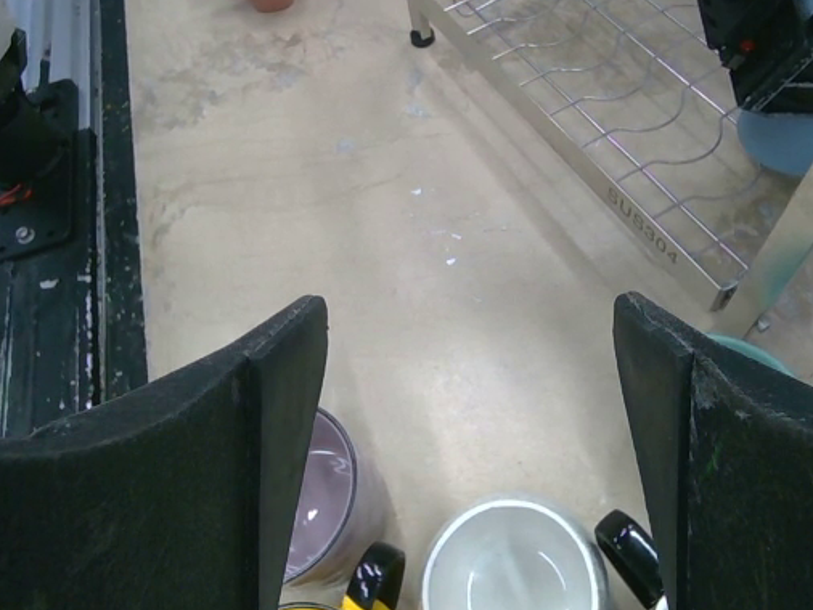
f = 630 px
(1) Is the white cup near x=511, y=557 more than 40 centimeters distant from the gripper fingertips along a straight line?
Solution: Nope.
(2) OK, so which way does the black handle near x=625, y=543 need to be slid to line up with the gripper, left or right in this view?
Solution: Left.
